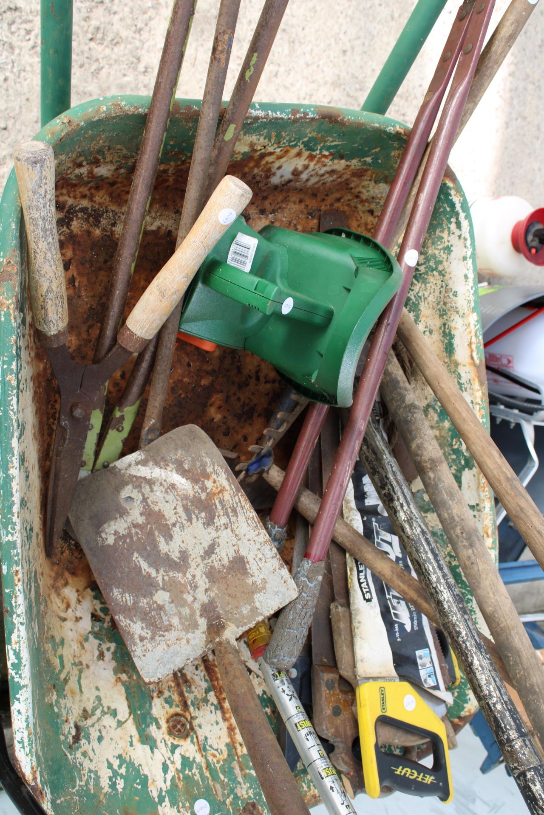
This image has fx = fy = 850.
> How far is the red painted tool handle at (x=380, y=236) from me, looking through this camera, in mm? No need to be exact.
1034 millimetres
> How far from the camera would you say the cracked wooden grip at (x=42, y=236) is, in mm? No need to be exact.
785 millimetres
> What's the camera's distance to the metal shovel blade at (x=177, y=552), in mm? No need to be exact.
975 millimetres
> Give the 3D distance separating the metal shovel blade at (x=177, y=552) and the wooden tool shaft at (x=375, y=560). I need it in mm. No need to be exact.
242 millimetres
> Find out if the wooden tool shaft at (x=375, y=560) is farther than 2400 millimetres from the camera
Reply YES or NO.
NO
